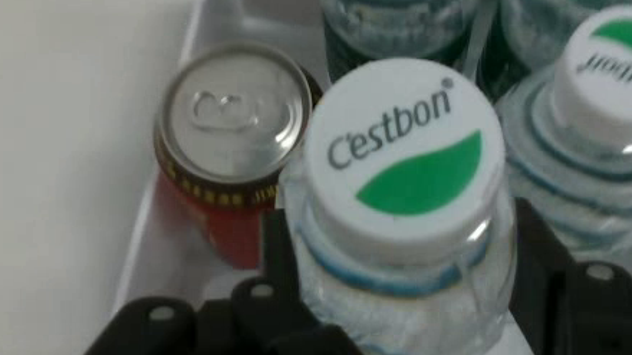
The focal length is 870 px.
### How far does the camera sit from the bottle cap at column 404, row 147?
[A] 6.1 inches
[B] 3.5 inches
A

### What's the grasp width for the bottle cap at column 404, row 147?
[A] 4.5 inches
[B] 8.1 inches
[C] 1.4 inches
[D] 2.5 inches
C

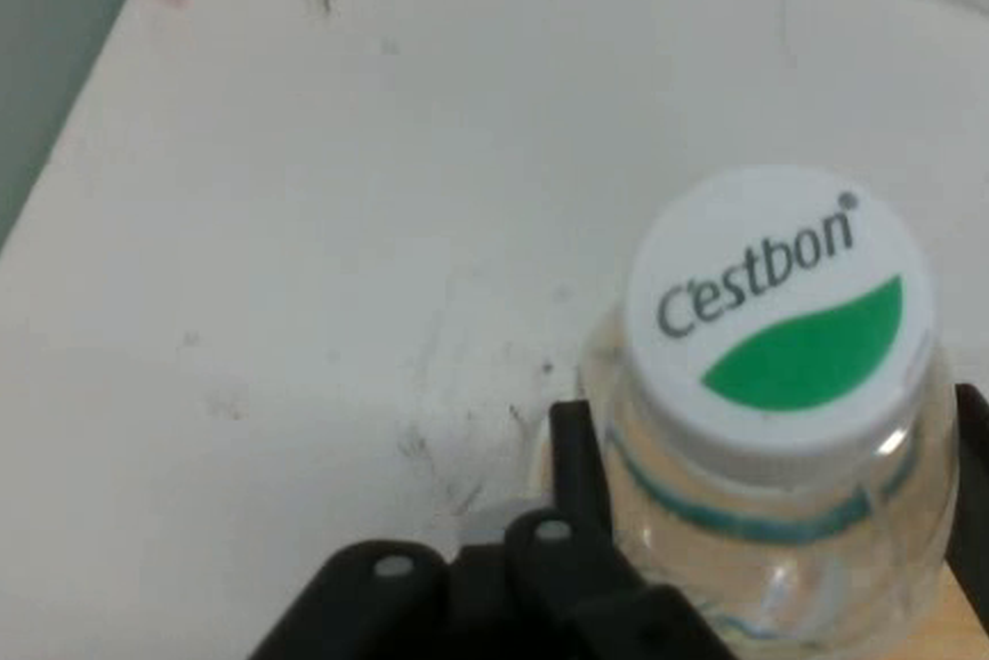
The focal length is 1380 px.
### How far does the camera sit from the bottle cap at column 777, row 304?
[A] 0.9 inches
[B] 1.7 inches
[C] 6.1 inches
[D] 3.2 inches
C

